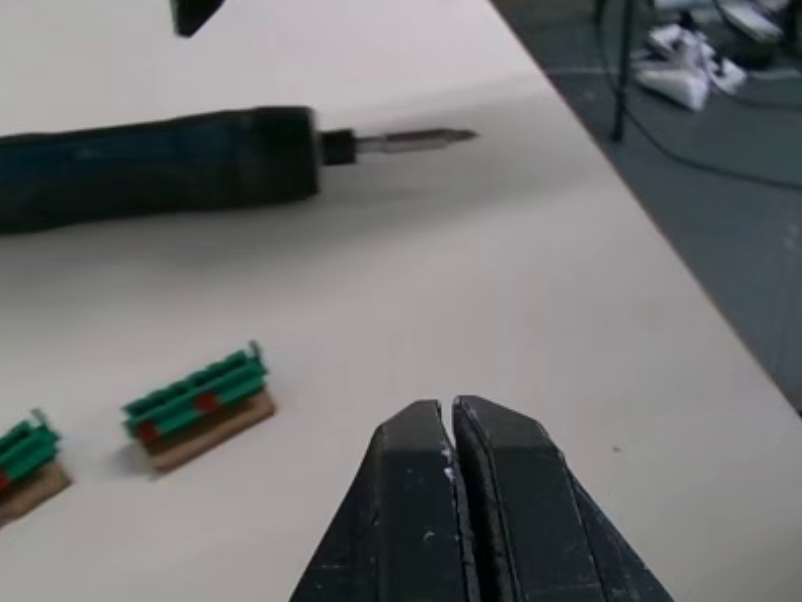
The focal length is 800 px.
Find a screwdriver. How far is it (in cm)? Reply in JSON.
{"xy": [237, 159], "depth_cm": 31.5}
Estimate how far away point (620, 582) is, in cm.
6.5
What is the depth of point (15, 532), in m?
0.24
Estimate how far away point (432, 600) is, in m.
0.06
